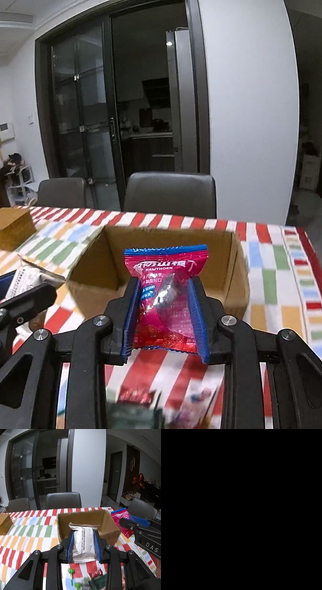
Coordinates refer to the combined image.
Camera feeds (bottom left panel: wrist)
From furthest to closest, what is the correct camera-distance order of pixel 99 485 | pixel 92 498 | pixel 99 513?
pixel 92 498, pixel 99 485, pixel 99 513

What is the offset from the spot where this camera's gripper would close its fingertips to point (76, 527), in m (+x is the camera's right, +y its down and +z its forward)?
(-0.011, -0.015, -0.017)

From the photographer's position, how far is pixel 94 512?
14.10 inches

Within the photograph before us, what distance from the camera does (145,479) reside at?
202.4 centimetres

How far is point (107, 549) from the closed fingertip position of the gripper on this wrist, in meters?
0.06

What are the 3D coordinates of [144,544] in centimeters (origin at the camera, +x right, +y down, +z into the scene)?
(7.7, 4.2, 6.1)

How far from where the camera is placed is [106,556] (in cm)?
6.3

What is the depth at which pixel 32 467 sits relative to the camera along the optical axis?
3.645ft

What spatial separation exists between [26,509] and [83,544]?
0.80m

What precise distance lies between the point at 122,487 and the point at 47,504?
8.022ft

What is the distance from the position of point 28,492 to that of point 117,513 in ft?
5.84

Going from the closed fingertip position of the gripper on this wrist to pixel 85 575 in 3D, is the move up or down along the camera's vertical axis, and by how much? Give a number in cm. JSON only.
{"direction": "down", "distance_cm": 21.3}

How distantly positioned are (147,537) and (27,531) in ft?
1.83

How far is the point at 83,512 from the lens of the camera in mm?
343

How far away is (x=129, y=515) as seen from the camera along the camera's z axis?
5.67 inches

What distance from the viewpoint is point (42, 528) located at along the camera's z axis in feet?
1.46

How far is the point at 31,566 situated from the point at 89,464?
1.43 metres

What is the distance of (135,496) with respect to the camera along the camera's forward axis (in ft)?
7.20

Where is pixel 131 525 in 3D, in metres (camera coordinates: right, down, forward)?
(0.090, 0.027, 0.110)

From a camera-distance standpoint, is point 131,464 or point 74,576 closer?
point 74,576

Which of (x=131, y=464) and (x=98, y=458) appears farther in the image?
(x=131, y=464)

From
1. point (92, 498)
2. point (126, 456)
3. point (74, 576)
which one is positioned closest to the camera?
point (74, 576)

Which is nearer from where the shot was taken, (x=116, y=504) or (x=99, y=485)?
(x=99, y=485)

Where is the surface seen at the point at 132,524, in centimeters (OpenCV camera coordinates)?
(9.2, 2.6, 10.9)

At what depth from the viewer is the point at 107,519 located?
0.35 metres

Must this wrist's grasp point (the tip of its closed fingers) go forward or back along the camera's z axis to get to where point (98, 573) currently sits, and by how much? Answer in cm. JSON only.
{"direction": "forward", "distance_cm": 7.6}

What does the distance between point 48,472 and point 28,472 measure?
85.21 inches
